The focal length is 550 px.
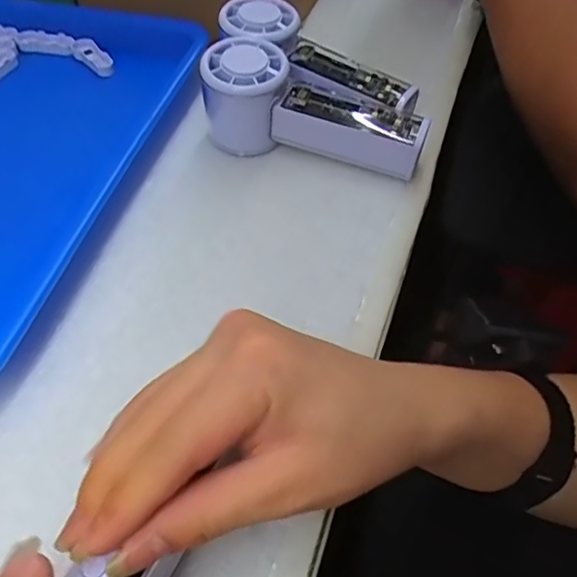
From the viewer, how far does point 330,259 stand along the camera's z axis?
1.103 ft

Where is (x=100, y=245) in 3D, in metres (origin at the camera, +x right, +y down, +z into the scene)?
(-0.118, -0.027, 0.346)

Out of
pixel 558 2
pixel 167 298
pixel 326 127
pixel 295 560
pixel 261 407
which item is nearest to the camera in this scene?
pixel 261 407

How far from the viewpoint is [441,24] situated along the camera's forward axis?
1.685 ft

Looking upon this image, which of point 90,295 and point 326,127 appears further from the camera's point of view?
point 326,127

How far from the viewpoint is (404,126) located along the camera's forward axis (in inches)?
14.23

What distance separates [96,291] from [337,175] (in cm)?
17.5

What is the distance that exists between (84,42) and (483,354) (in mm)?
399

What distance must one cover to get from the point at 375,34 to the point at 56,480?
1.622 feet

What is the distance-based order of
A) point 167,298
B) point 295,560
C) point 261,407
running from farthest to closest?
point 167,298 > point 295,560 > point 261,407

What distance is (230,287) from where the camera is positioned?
324mm

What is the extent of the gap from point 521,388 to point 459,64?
315mm

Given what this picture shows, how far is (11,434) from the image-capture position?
0.908 ft

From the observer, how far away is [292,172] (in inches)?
14.73

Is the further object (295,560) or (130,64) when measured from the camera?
(130,64)

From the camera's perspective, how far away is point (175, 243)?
347 millimetres

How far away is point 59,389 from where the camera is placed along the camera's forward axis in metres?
0.291

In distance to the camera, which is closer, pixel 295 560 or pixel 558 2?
pixel 295 560

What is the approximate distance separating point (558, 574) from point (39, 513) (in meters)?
0.336

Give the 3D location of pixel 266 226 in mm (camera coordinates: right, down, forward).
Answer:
(-14, -39, 347)

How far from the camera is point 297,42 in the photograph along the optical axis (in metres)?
0.402

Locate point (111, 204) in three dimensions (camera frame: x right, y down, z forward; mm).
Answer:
(-118, -56, 367)

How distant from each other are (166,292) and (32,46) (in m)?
0.289
